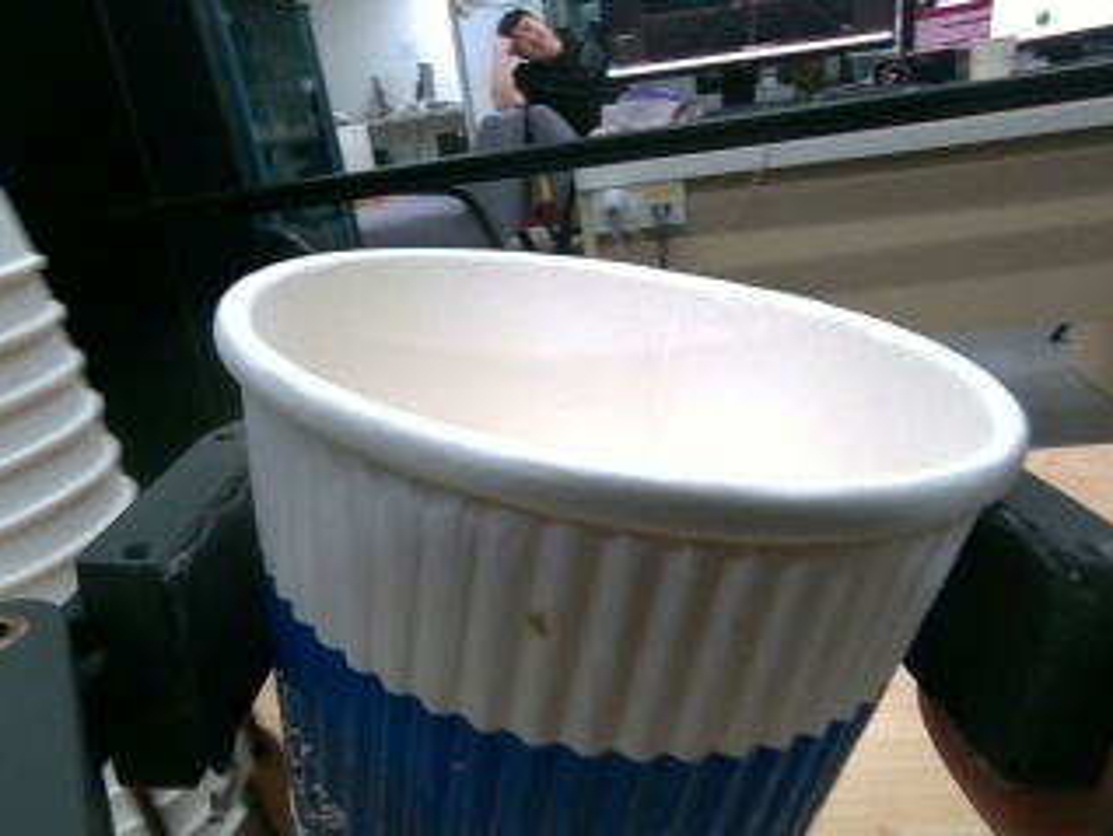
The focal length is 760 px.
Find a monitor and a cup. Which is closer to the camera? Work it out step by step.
Monitor: at (670, 33), depth ≈ 160.7 cm
Cup: at (624, 477), depth ≈ 4.6 cm
Depths: 4.6 < 160.7
Closer to the camera: cup
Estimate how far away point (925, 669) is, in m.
0.080
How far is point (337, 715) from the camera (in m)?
0.062
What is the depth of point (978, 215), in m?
1.359
